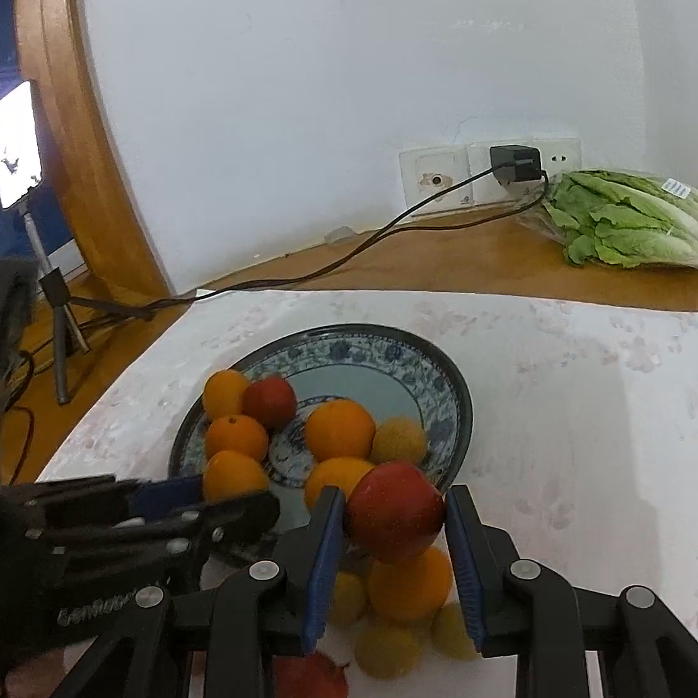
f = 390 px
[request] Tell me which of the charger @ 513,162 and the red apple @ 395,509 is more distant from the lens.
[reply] charger
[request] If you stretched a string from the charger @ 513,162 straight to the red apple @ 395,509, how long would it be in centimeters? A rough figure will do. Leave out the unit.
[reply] 42
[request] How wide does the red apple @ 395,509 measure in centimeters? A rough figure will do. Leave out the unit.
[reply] 3
